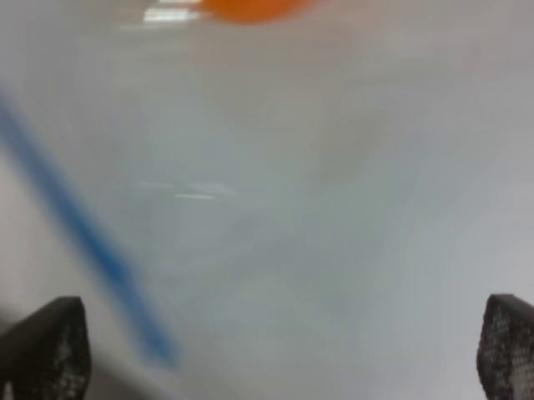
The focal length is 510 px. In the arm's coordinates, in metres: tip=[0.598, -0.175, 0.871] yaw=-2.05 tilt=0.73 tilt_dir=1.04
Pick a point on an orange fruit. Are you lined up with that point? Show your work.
Orange fruit: pixel (245, 16)
Spot straight below the gripper: (476, 191)
Error right in the picture ≈ -0.127 m
Error up in the picture ≈ 0.066 m
Picture right, in the arm's axes = (cos(yaw), sin(yaw)) = (cos(-2.05), sin(-2.05)) = (-0.461, -0.887)
Picture up, in the arm's axes = (-sin(yaw), cos(yaw)) = (0.887, -0.461)
Move = error right × picture right + error up × picture up = -0.127 × (-0.461, -0.887) + 0.066 × (0.887, -0.461) = (0.117, 0.082) m
Target = tip + move = (0.598, -0.175) + (0.117, 0.082) = (0.715, -0.093) m
Length of the move = √(0.117² + 0.082²) = 0.143 m
Lined up (within 0.02 m)? 0.143 ≥ 0.02, so no
